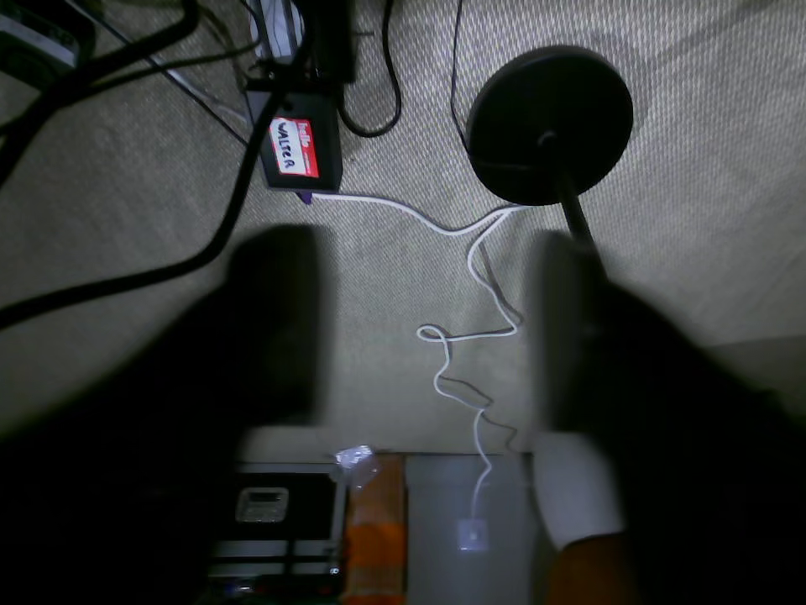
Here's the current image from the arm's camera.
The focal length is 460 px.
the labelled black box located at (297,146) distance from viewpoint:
0.58m
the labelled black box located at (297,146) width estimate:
0.10m
